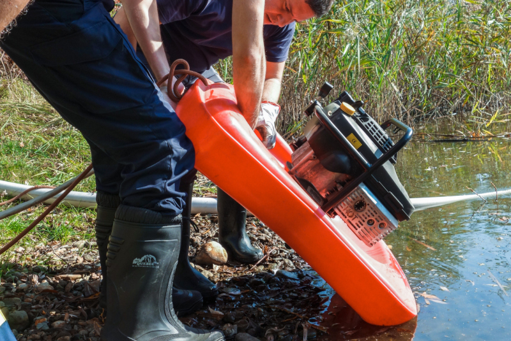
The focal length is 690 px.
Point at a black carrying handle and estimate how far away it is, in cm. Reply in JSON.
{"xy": [359, 156], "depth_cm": 185.8}
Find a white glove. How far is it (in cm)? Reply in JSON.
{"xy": [267, 123], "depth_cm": 217.2}
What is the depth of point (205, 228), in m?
2.531
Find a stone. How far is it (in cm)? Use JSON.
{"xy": [211, 253], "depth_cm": 221.0}
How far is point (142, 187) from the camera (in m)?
1.570
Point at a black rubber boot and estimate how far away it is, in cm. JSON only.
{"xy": [184, 264], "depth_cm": 199.6}
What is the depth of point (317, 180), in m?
1.982
